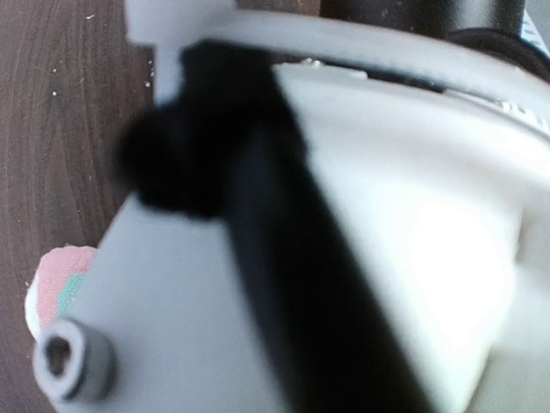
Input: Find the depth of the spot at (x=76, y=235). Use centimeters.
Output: It's 14.3 centimeters away.
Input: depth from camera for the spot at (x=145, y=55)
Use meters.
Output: The depth is 0.150 meters.
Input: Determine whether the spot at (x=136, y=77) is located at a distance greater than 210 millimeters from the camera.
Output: no
